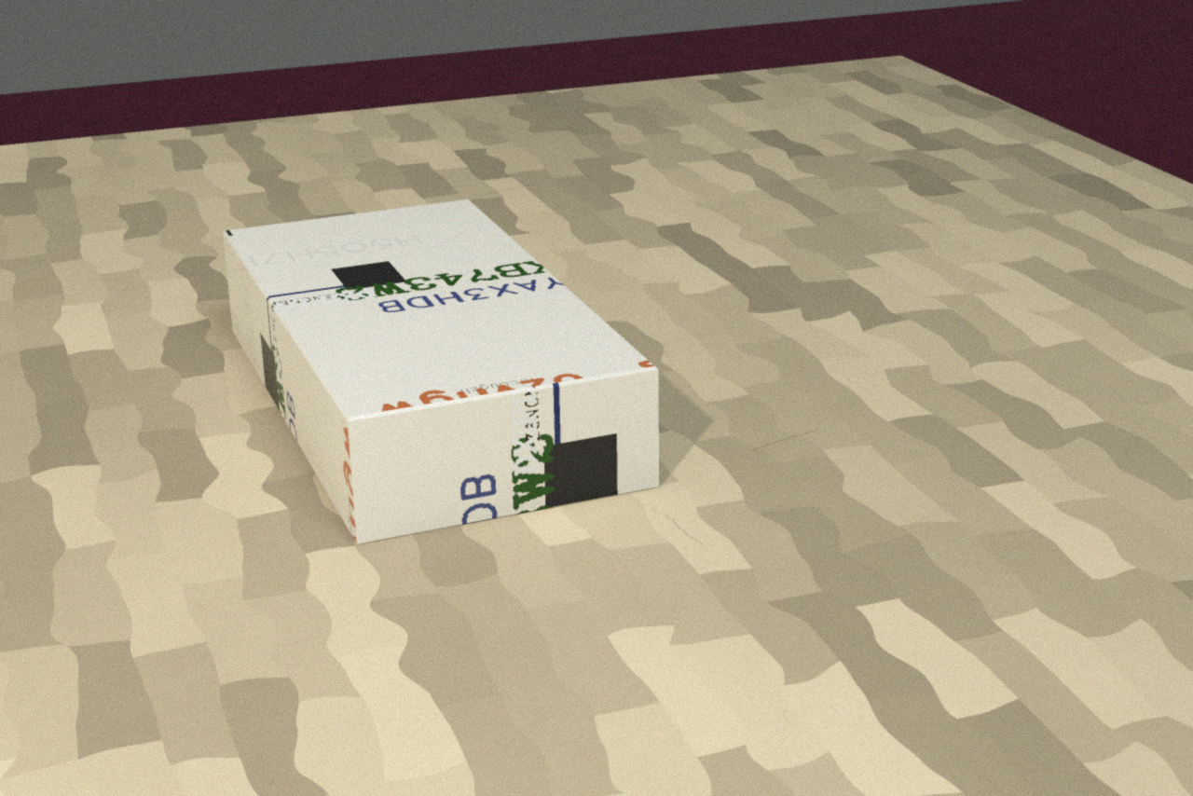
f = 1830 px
For my depth test, please say which of the box at (438, 369) and the spot at (663, 387) is the farther object.
the spot at (663, 387)
Which has the larger depth value, the spot at (205, 654) or the spot at (1000, 360)?
the spot at (1000, 360)
I want to know how far the spot at (1038, 100) is from the camera.
4.646 metres
If I'm looking through this camera, how far away is the spot at (559, 778)?
0.391 metres
How far away does the spot at (320, 462) sit from the point where this was shot?
0.520 metres
How far is the spot at (253, 617) from me, looking through this camera?
0.455 metres
